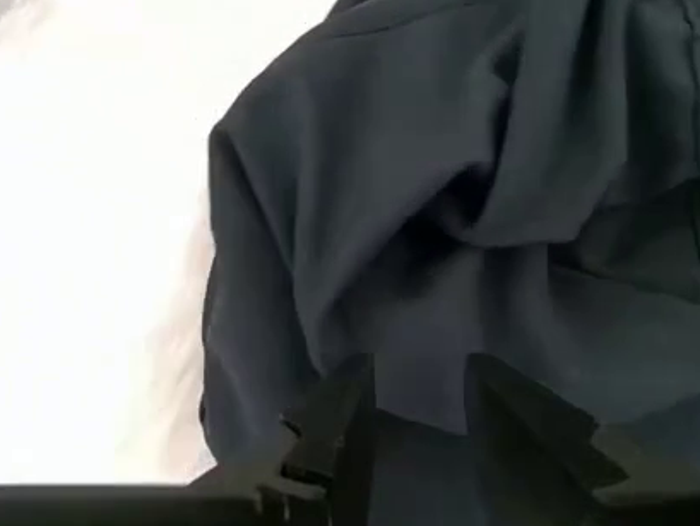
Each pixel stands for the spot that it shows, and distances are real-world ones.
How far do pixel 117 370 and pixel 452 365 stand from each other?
94 mm

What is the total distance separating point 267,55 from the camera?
18.1 centimetres

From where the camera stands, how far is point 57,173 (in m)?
0.17

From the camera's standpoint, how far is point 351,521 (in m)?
0.07

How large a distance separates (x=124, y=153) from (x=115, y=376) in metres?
0.07

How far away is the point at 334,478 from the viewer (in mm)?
61

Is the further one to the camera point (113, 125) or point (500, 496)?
point (113, 125)

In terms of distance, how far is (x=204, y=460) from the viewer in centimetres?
15.3

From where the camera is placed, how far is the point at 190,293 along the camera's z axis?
6.42 inches

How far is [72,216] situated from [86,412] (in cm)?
5.7

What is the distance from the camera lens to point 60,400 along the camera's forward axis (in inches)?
6.06

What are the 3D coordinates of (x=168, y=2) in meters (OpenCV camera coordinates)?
(-0.059, -0.084, 0.183)

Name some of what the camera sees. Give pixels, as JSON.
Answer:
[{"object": "black cloth", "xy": [416, 355]}]

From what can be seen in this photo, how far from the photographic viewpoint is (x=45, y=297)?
0.16 metres

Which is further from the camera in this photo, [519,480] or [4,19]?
[4,19]

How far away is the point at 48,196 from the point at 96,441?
0.07 meters

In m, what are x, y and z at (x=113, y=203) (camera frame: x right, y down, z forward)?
(-0.071, -0.018, 0.168)
